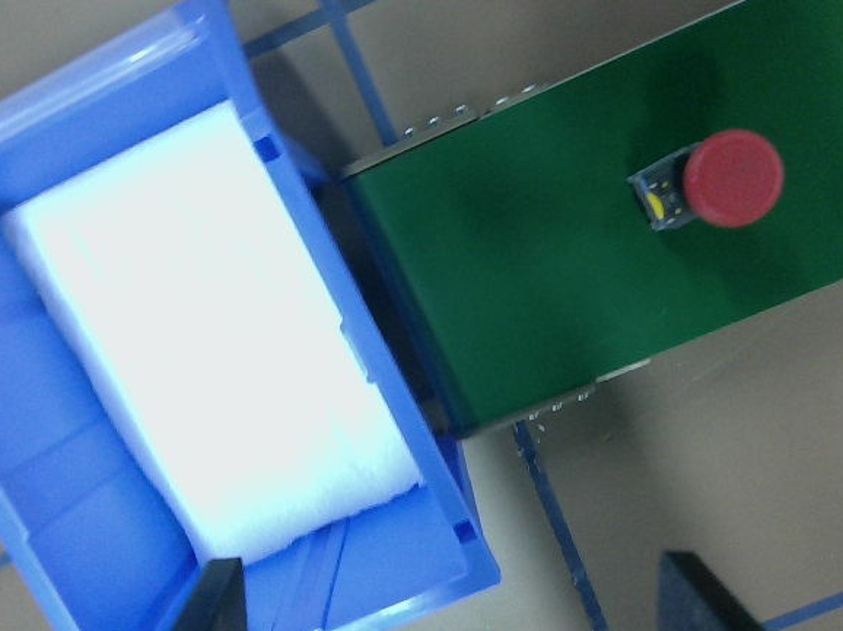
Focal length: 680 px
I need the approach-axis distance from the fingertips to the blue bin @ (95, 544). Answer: 185mm.
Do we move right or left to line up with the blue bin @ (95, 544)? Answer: Left.
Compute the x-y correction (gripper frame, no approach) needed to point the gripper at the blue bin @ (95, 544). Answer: Left 170mm, down 77mm.
